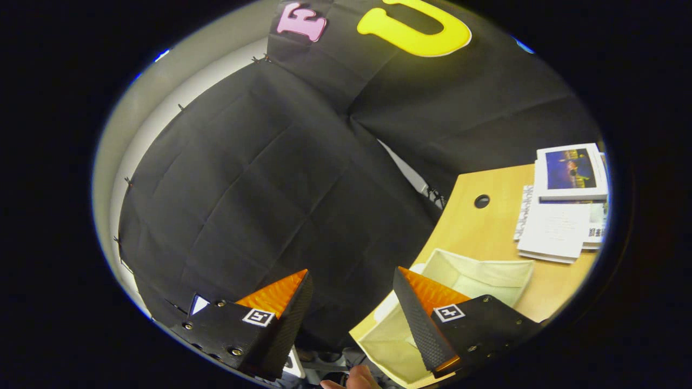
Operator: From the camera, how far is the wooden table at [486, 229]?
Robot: Approx. 38.2 centimeters
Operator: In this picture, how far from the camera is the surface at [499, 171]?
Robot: Approx. 47.7 centimeters
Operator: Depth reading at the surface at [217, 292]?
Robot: Approx. 62.3 centimeters
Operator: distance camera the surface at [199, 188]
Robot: Approx. 63.3 centimeters
